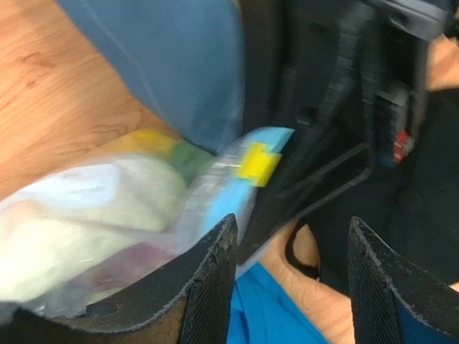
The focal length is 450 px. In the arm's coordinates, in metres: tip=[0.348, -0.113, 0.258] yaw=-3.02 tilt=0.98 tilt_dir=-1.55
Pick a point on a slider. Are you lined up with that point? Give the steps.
Slider: pixel (259, 165)
Where the gripper would land if it went straight down: (278, 226)
Gap right in the picture ≈ -0.010 m
Gap up in the picture ≈ 0.023 m
Picture right, in the arm's axes = (cos(yaw), sin(yaw)) = (cos(-3.02), sin(-3.02)) = (-0.993, -0.121)
Picture up, in the arm's axes = (-sin(yaw), cos(yaw)) = (0.121, -0.993)
Move = gap right × picture right + gap up × picture up = -0.010 × (-0.993, -0.121) + 0.023 × (0.121, -0.993) = (0.013, -0.022) m
Target = tip + move = (0.348, -0.113) + (0.013, -0.022) = (0.361, -0.135) m
Length of the move = √(0.013² + (-0.022)²) = 0.026 m
Lined up (within 0.02 m)? 0.026 ≥ 0.02, so no
